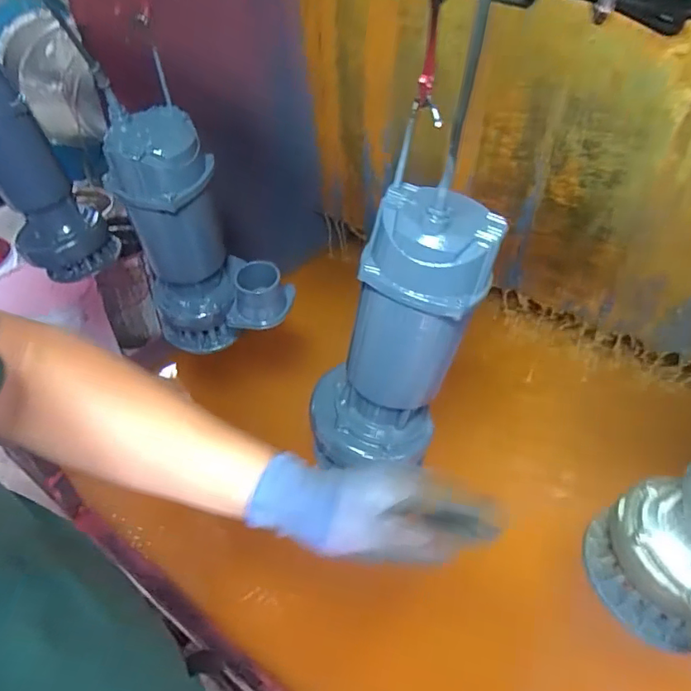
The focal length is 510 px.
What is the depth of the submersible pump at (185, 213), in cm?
80.5
